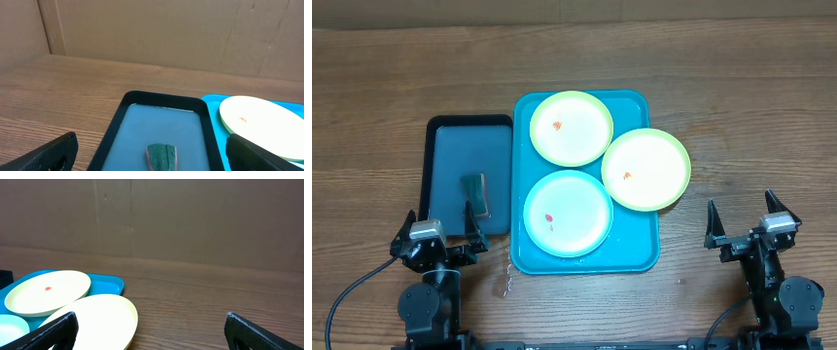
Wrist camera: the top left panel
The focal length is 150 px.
If the gripper were to line up with the sponge at (161, 156), would it shift left or right? right
How far should the fingers shift up or down, in the wrist frame, to be in line with the sponge at (161, 156)? 130 millimeters down
In gripper-forward terms, how far away is the sponge at (161, 156) from the tips? 94 millimeters
